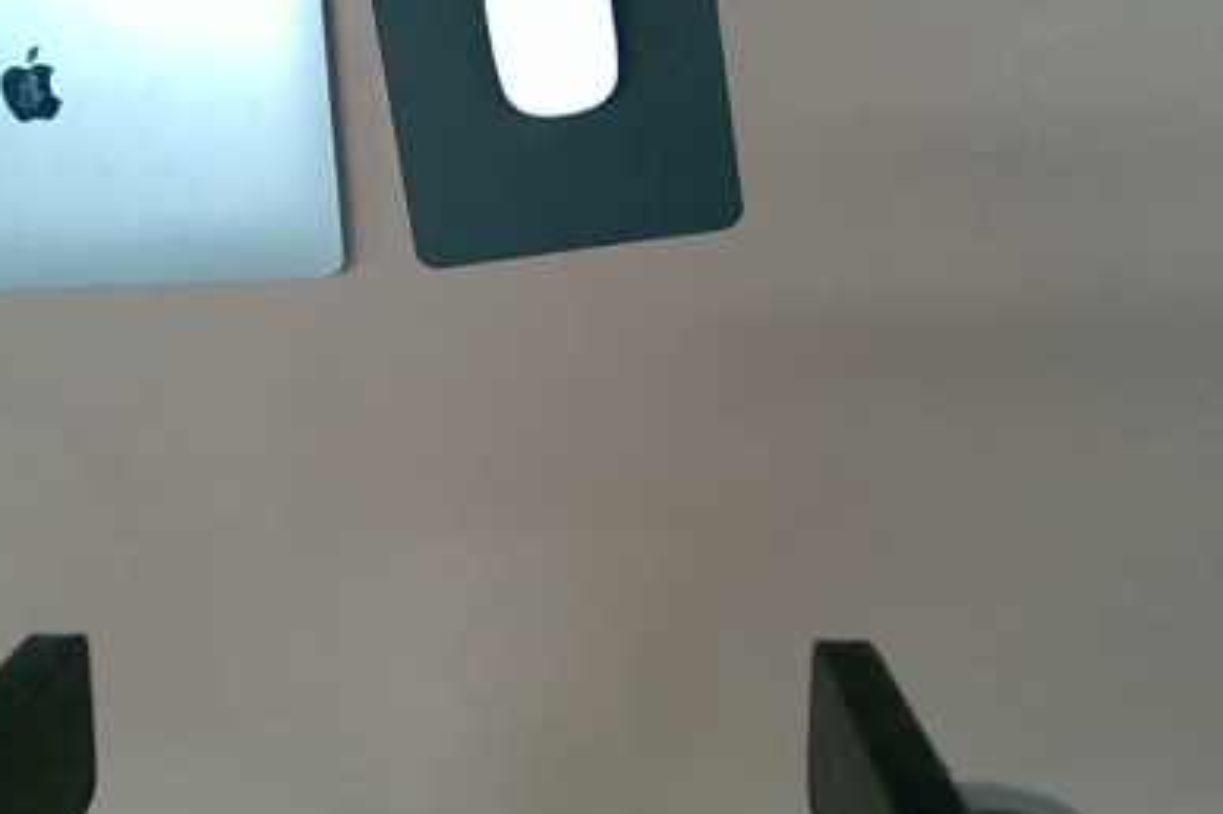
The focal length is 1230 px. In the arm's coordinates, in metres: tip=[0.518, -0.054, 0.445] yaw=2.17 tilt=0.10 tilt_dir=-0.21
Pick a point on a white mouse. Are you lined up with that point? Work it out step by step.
White mouse: at (550, 4)
Spot straight below the gripper: (574, 222)
Error right in the image ~ -0.009 m
Error up in the image ~ 0.106 m
Image right, in the arm's axes = (cos(yaw), sin(yaw)) = (cos(2.17), sin(2.17)) = (-0.564, 0.826)
Image up, in the arm's axes = (-sin(yaw), cos(yaw)) = (-0.826, -0.564)
Move = error right * image right + error up * image up = -0.009 * (-0.564, 0.826) + 0.106 * (-0.826, -0.564) = (-0.082, -0.067) m
New position = tip + move = (0.518, -0.054) + (-0.082, -0.067) = (0.436, -0.121) m
Distance to move = sqrt((-0.082)**2 + (-0.067)**2) = 0.106 m
Lined up (within 0.02 m)? 0.106 >= 0.02, so no
